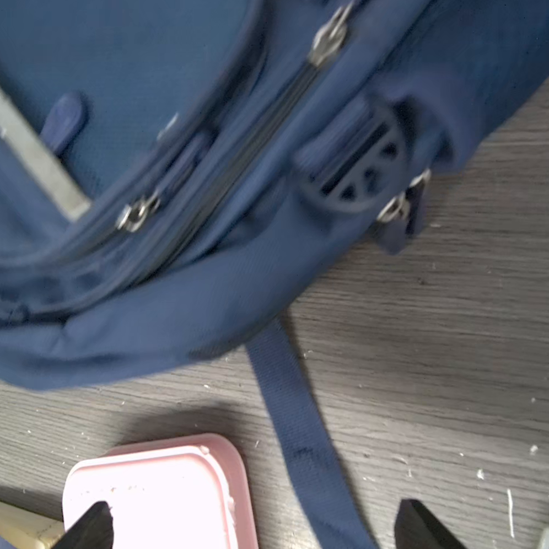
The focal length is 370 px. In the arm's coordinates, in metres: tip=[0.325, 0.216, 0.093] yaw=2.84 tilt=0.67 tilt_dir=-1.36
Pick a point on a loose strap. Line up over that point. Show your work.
Loose strap: pixel (302, 431)
Where the gripper would land: (330, 446)
Error right in the image: about -0.013 m
Error up in the image: about 0.005 m
Image right, in the arm's axes = (cos(yaw), sin(yaw)) = (cos(2.84), sin(2.84)) = (-0.955, 0.297)
Image up, in the arm's axes = (-sin(yaw), cos(yaw)) = (-0.297, -0.955)
Move = error right * image right + error up * image up = -0.013 * (-0.955, 0.297) + 0.005 * (-0.297, -0.955) = (0.011, -0.009) m
Target = tip + move = (0.325, 0.216) + (0.011, -0.009) = (0.336, 0.207) m
Distance to move = sqrt(0.011^2 + (-0.009)^2) = 0.014 m
Lined up to begin with (within 0.02 m)? 0.014 < 0.02, so yes
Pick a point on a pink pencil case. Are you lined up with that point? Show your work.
Pink pencil case: pixel (164, 534)
Where the gripper would land: (330, 446)
Error right in the image: about -0.065 m
Error up in the image: about -0.034 m
Image right, in the arm's axes = (cos(yaw), sin(yaw)) = (cos(2.84), sin(2.84)) = (-0.955, 0.297)
Image up, in the arm's axes = (-sin(yaw), cos(yaw)) = (-0.297, -0.955)
Move = error right * image right + error up * image up = -0.065 * (-0.955, 0.297) + (-0.034) * (-0.297, -0.955) = (0.072, 0.013) m
Target = tip + move = (0.325, 0.216) + (0.072, 0.013) = (0.397, 0.229) m
Distance to move = sqrt(0.072^2 + 0.013^2) = 0.073 m
Lined up (within 0.02 m)? 0.073 >= 0.02, so no
